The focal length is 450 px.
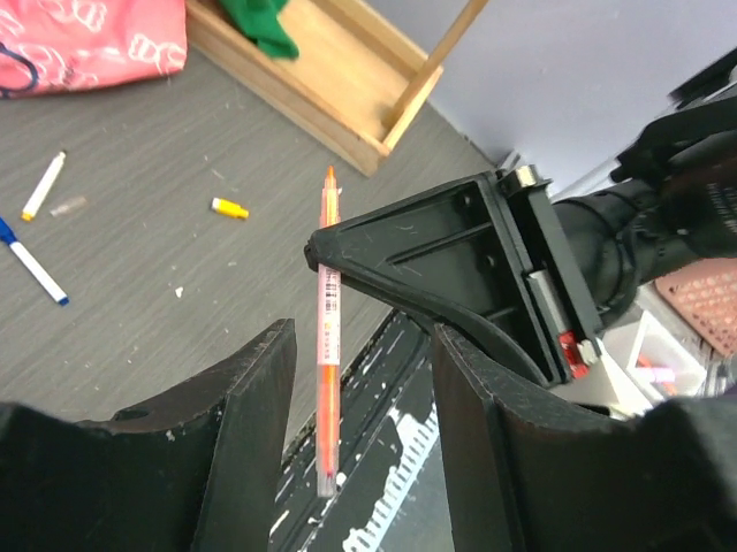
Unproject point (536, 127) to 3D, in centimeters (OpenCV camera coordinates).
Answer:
(28.2, -25.6, 75.7)

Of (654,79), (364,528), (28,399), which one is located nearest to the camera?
(28,399)

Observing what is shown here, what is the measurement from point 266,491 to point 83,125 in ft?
1.708

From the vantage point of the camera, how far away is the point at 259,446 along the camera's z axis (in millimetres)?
95

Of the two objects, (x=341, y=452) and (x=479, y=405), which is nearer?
(x=479, y=405)

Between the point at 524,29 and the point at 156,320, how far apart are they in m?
0.641

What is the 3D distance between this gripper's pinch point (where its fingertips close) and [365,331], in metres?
0.402

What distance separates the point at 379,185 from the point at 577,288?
47.3 centimetres

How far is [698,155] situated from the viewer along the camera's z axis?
19.4 cm

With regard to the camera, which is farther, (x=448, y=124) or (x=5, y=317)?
(x=448, y=124)

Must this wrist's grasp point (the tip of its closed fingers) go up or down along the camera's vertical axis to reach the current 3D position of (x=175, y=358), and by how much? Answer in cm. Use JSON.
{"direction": "down", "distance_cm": 6.2}

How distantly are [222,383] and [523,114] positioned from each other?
78.2 cm

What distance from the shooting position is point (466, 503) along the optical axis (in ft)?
0.315

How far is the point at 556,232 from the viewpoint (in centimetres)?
19.5

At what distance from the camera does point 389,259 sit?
0.200 m

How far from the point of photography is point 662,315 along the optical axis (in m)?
0.826

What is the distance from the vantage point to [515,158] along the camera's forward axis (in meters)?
0.803

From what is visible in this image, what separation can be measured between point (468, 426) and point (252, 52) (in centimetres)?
58.0

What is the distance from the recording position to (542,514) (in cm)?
6.2

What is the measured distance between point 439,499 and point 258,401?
0.487 m

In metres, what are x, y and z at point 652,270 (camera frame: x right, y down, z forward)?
(0.142, -0.004, 0.225)

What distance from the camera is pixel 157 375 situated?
43.1 cm

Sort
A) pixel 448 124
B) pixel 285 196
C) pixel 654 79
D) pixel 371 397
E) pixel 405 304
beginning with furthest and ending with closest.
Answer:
1. pixel 448 124
2. pixel 654 79
3. pixel 285 196
4. pixel 371 397
5. pixel 405 304

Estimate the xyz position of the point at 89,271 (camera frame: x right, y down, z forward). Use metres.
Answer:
(-0.273, -0.006, 0.436)

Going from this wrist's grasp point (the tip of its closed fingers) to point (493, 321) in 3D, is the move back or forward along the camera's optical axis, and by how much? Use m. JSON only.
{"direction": "forward", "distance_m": 0.049}

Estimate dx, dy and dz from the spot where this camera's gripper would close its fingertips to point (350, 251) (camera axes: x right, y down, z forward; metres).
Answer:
(-0.006, -0.029, 0.048)
